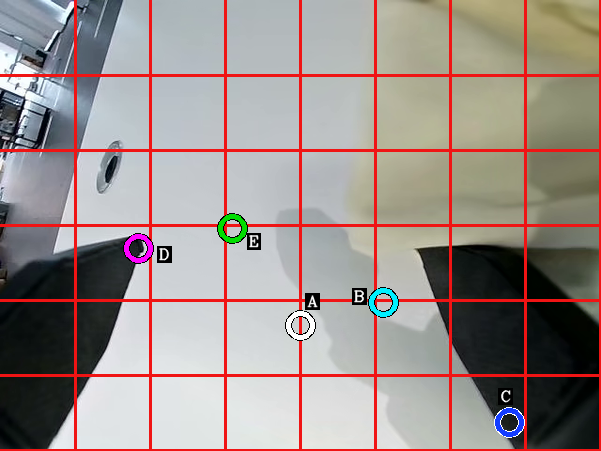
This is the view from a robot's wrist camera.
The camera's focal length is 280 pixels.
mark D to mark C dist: 11.4 cm
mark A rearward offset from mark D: 2.5 cm
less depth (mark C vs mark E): mark C
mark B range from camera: 10.1 cm
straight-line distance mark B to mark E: 9.9 cm
